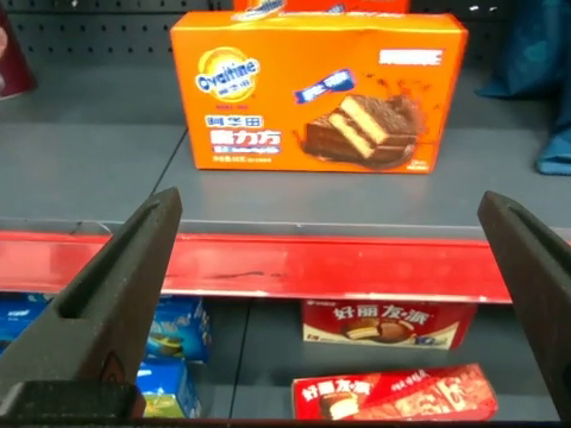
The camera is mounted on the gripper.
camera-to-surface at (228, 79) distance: 246 mm
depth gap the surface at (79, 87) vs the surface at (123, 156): 111 mm
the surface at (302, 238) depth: 239 mm
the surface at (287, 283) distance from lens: 247 mm
